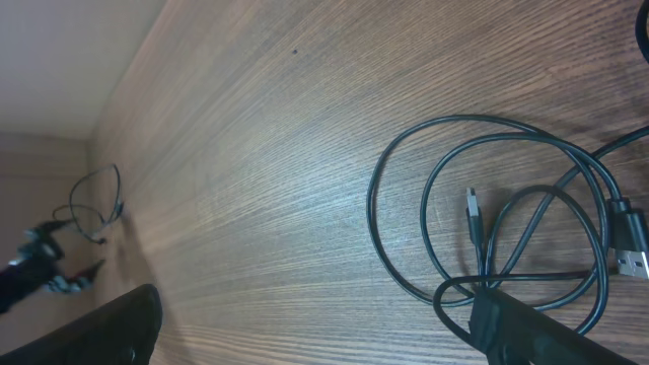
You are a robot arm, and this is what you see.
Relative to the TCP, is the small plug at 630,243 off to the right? Yes.
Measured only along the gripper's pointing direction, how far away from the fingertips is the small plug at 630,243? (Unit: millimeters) About 44 mm along the axis.
